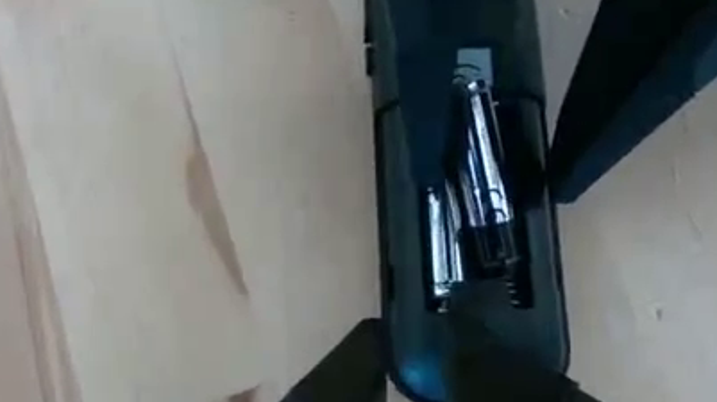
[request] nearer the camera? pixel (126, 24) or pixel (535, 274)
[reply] Pixel (535, 274)
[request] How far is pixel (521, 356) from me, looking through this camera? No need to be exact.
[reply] ~8 centimeters
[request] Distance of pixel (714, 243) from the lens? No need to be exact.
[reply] ~14 centimeters
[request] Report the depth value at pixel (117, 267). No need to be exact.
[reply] ~14 centimeters
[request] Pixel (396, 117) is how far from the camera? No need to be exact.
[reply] ~13 centimeters
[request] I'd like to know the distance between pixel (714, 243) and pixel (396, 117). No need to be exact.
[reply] ~9 centimeters
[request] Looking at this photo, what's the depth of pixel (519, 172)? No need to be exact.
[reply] ~13 centimeters
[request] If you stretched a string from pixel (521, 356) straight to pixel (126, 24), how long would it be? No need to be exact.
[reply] ~13 centimeters
